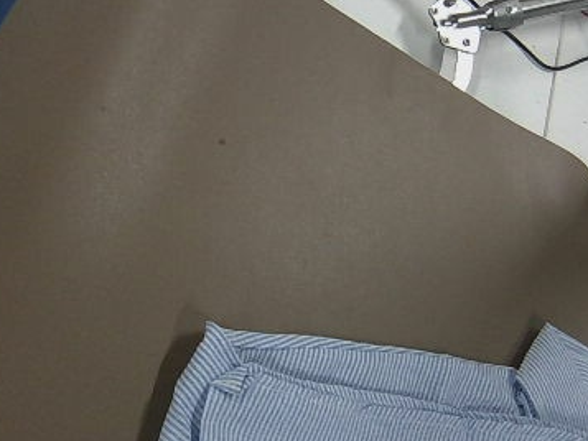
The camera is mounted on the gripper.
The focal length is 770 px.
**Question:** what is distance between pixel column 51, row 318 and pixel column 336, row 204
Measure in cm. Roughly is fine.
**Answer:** 16 centimetres

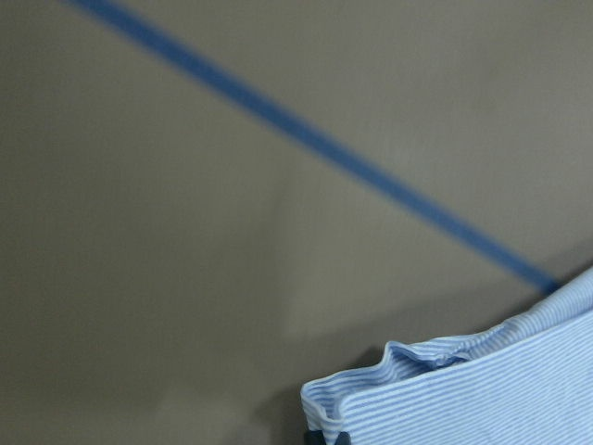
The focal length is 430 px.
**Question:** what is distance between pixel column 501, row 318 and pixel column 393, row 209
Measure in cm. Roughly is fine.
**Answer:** 9 centimetres

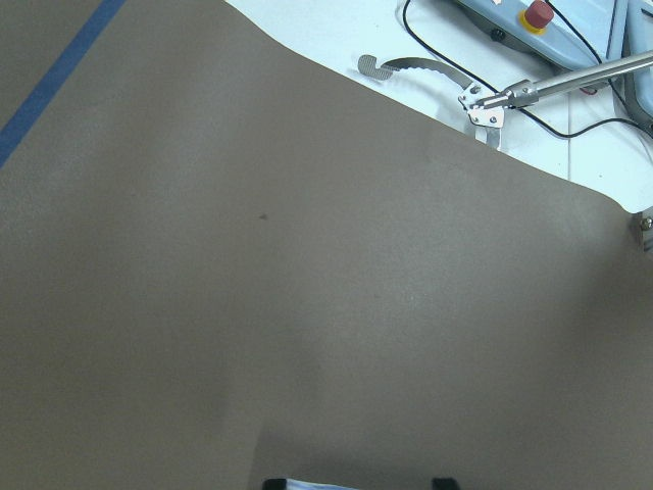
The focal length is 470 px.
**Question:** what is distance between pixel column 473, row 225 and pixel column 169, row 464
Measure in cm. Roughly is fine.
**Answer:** 21 centimetres

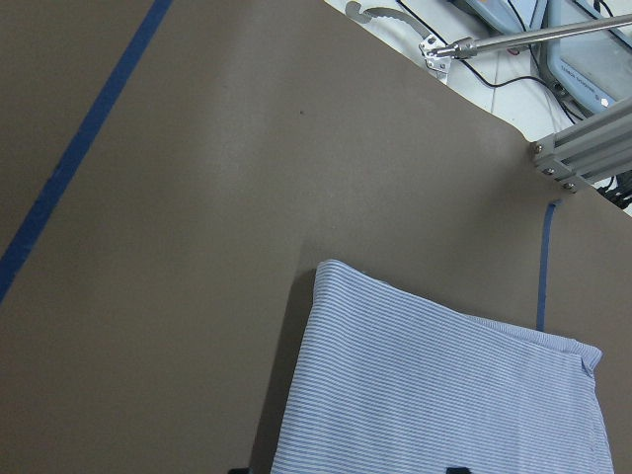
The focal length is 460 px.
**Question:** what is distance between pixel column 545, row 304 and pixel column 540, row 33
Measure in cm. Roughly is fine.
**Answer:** 44 centimetres

